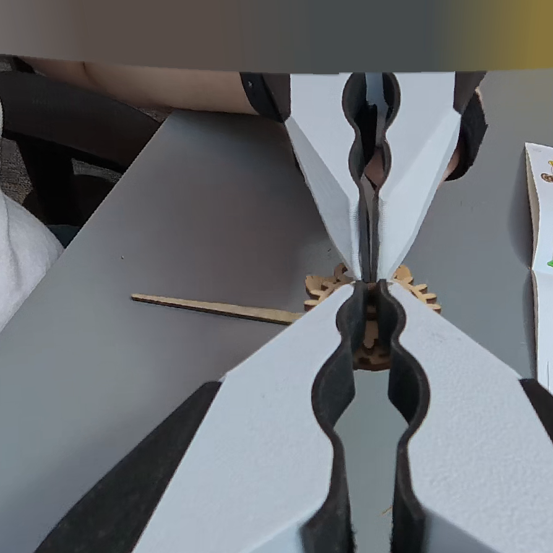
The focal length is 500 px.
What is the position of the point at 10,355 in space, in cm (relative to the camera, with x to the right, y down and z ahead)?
(-10.8, 3.6, 24.0)

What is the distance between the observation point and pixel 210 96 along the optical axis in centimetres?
36.1

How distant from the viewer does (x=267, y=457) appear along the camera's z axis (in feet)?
0.258

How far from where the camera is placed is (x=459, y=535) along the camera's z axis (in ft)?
0.197

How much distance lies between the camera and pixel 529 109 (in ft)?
1.362

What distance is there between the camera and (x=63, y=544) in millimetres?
71

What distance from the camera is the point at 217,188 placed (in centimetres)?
32.7

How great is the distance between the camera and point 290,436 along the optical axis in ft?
0.268

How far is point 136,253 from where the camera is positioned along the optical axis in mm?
285

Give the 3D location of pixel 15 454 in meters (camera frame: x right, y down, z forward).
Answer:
(-0.094, 0.069, 0.207)

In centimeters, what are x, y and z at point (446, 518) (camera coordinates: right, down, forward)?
(2.4, 3.4, 6.3)

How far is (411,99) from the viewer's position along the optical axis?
169mm
